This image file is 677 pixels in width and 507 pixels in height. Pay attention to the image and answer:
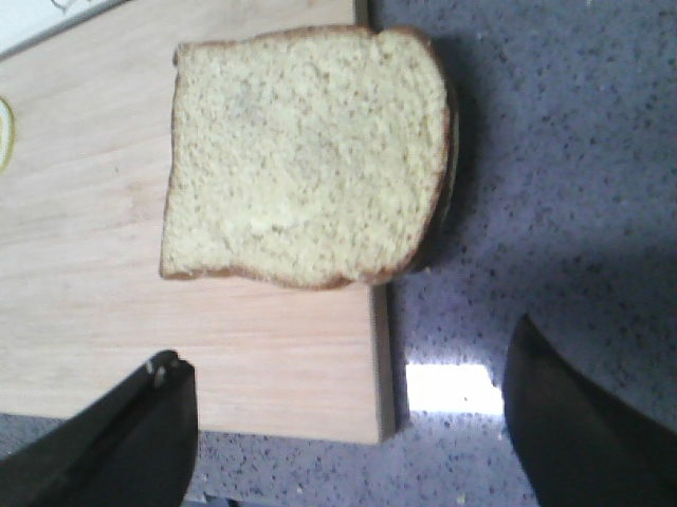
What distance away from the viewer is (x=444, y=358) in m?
0.222

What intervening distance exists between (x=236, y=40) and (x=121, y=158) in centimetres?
9.8

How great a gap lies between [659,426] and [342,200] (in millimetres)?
150

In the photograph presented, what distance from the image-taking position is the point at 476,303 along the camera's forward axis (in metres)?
0.218

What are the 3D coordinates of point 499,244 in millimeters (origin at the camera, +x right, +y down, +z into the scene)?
(68, 1, 216)

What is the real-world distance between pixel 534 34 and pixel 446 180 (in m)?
0.076

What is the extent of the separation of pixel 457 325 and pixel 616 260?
0.065 meters

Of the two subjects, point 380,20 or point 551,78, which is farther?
point 380,20

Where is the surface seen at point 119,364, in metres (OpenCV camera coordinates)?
(-0.121, 0.069, 0.294)

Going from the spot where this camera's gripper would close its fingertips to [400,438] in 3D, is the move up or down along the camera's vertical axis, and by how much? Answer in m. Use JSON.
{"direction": "down", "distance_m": 0.055}

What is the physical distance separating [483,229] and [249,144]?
0.367ft

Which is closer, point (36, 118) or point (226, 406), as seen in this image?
point (226, 406)

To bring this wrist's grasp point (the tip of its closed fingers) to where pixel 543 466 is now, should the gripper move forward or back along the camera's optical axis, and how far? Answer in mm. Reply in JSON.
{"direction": "back", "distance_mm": 20}

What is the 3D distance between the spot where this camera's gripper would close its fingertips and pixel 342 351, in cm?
11.3

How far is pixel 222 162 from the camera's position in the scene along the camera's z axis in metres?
0.248

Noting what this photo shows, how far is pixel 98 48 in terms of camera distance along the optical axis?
0.322 m

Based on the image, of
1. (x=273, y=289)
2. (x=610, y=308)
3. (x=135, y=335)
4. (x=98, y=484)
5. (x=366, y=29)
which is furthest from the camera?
(x=135, y=335)

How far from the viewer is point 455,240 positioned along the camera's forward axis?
225mm

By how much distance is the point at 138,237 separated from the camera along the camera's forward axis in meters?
0.295

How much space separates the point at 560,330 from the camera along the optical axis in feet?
0.663

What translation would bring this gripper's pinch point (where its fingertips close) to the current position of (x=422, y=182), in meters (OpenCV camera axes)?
(0.030, -0.054, 0.082)

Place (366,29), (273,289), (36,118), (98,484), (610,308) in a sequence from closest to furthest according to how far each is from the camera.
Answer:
(98,484) → (610,308) → (366,29) → (273,289) → (36,118)

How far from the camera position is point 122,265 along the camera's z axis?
299 mm

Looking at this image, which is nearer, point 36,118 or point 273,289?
point 273,289

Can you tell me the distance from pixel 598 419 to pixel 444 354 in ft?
0.473

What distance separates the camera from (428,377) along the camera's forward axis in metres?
0.225

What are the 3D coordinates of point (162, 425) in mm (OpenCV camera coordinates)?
(-32, 34, 98)
